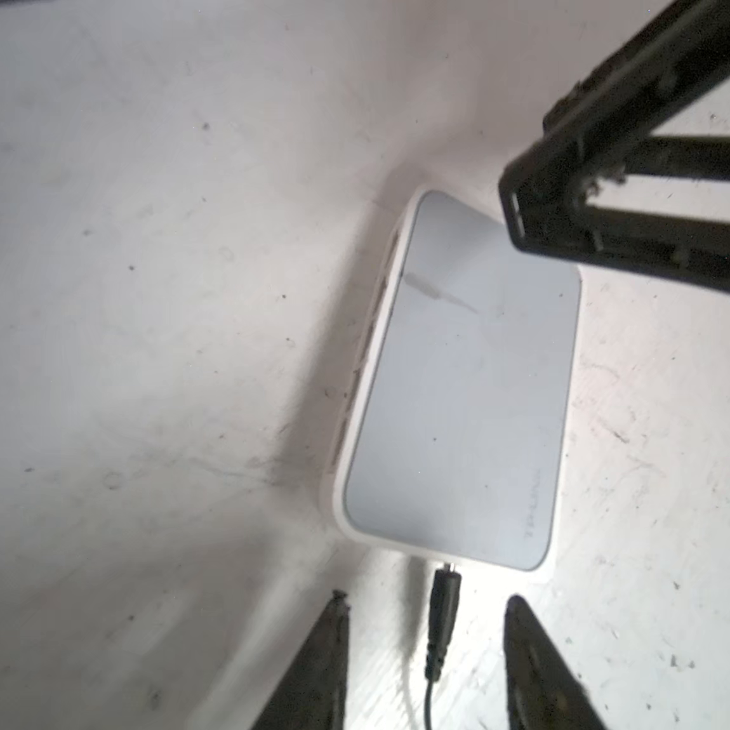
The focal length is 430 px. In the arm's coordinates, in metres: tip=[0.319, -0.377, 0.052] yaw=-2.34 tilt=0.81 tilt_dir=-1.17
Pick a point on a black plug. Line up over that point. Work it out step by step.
Black plug: pixel (445, 588)
Going straight down, the gripper lands at: (373, 587)
Gap right in the image ≈ 0.020 m
Gap up in the image ≈ -0.001 m
Image right, in the arm's axes = (cos(yaw), sin(yaw)) = (cos(-2.34), sin(-2.34)) = (-0.696, -0.718)
Image up, in the arm's axes = (-sin(yaw), cos(yaw)) = (0.718, -0.696)
Move = gap right × image right + gap up × image up = 0.020 × (-0.696, -0.718) + (-0.001) × (0.718, -0.696) = (-0.015, -0.014) m
Goal = tip + move = (0.319, -0.377) + (-0.015, -0.014) = (0.304, -0.391) m
Distance to move = √((-0.015)² + (-0.014)²) = 0.021 m
Lined up to begin with (within 0.02 m)? 0.021 ≥ 0.02, so no
